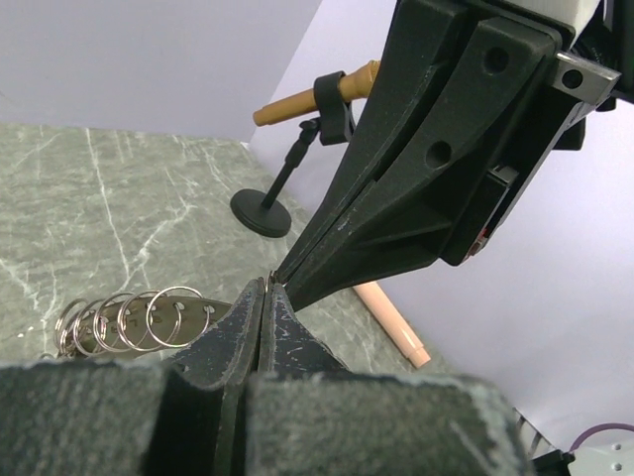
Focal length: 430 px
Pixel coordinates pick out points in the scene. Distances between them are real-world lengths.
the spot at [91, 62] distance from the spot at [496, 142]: 61.3 cm
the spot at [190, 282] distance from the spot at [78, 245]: 13.4 cm
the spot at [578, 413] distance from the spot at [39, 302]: 71.5 cm
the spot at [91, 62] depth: 58.4 cm
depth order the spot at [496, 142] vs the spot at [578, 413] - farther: The spot at [578, 413]
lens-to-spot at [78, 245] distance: 46.5 cm
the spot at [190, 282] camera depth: 51.7 cm
